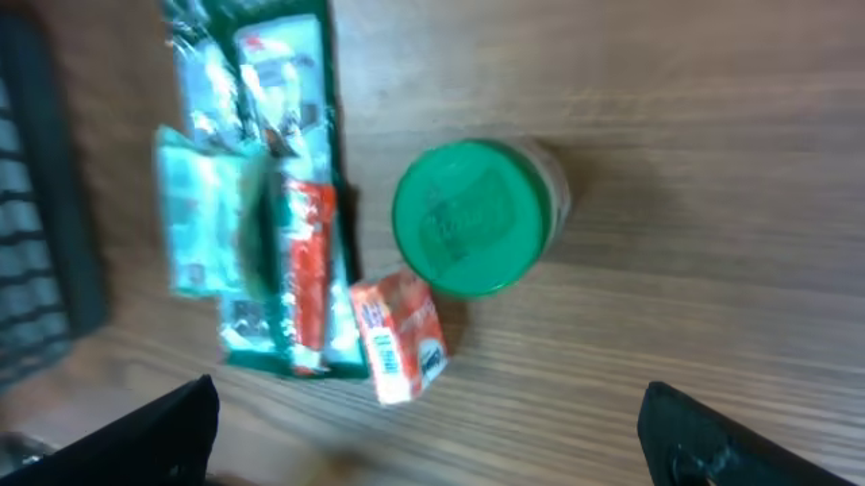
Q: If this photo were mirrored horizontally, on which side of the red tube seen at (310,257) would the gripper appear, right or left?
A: left
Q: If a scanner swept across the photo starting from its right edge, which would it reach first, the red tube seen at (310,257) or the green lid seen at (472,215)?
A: the green lid
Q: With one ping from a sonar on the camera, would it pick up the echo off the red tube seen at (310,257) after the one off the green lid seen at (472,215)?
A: yes
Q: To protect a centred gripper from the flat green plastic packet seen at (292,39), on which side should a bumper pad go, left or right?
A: left
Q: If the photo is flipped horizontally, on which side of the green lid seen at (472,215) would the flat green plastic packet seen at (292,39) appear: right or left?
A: right
